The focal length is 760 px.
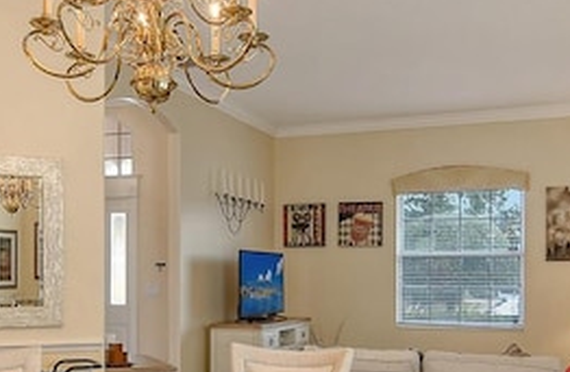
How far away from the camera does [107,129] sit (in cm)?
723

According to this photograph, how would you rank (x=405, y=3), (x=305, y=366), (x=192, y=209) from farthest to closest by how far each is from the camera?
(x=192, y=209), (x=405, y=3), (x=305, y=366)

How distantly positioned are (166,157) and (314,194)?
7.08 ft

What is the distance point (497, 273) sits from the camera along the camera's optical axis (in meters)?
7.57

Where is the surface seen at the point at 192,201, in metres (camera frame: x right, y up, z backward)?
(-0.79, -0.14, -6.48)

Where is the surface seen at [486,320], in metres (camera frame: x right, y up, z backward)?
(1.98, -1.34, -7.52)

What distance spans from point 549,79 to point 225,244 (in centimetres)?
313

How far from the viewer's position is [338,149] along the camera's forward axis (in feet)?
26.9

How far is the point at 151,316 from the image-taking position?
22.1ft

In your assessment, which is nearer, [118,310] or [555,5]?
[555,5]

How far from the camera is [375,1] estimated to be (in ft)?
15.0

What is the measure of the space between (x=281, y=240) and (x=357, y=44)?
10.9 feet

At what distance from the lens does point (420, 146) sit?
791cm

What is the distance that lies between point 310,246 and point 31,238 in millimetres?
4718

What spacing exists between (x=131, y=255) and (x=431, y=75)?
3.06 meters

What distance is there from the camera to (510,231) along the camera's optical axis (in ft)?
24.9

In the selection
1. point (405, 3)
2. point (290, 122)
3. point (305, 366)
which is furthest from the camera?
point (290, 122)

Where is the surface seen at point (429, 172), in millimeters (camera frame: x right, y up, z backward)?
(1446, 113, -7803)

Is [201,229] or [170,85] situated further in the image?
[201,229]

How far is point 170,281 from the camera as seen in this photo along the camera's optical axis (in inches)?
245

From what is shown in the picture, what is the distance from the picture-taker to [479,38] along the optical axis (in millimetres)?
5342

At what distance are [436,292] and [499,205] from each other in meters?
1.06

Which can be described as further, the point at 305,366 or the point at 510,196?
the point at 510,196
